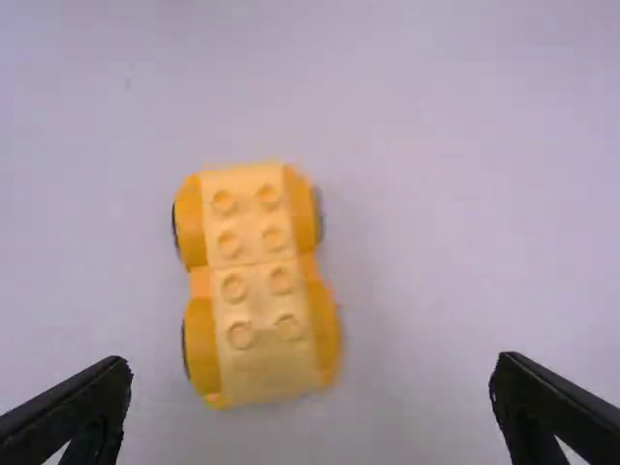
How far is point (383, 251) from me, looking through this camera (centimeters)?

19.7 cm

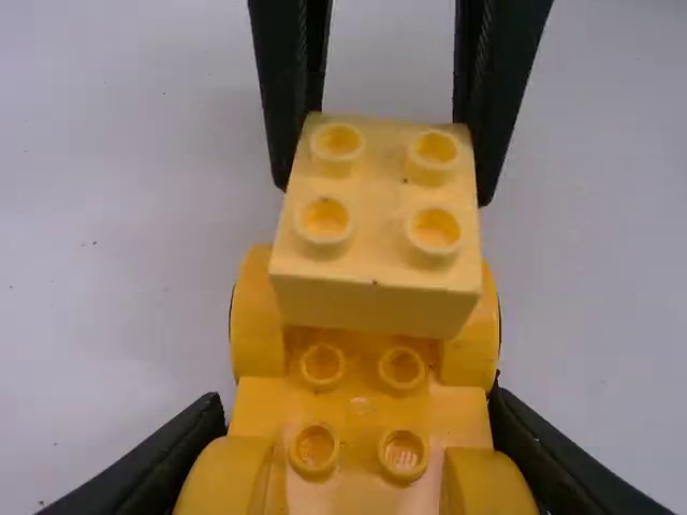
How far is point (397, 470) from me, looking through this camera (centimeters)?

7.4 cm

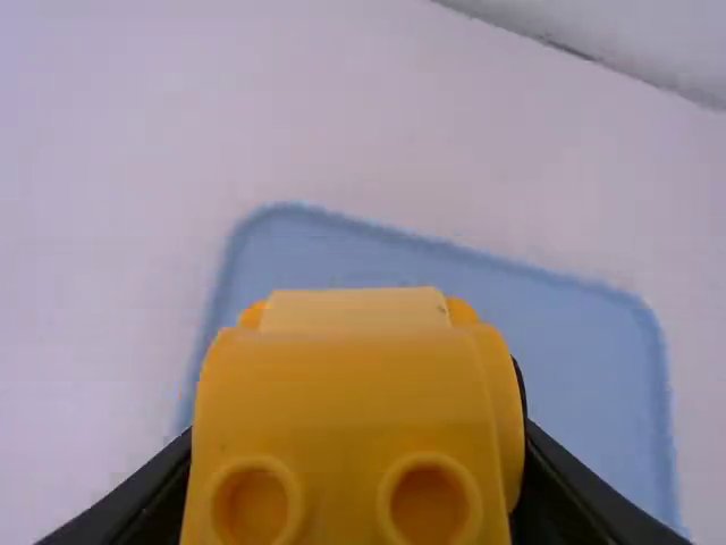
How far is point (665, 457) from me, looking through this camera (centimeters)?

26.5 cm

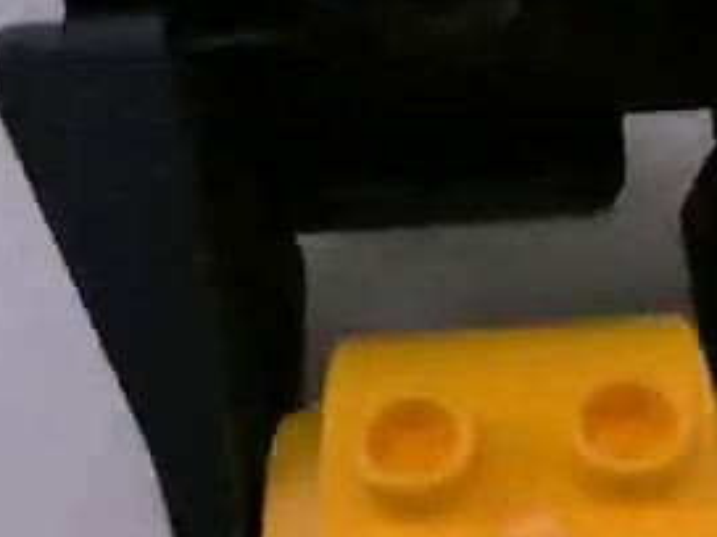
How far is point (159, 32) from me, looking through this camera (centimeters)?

10.4 cm

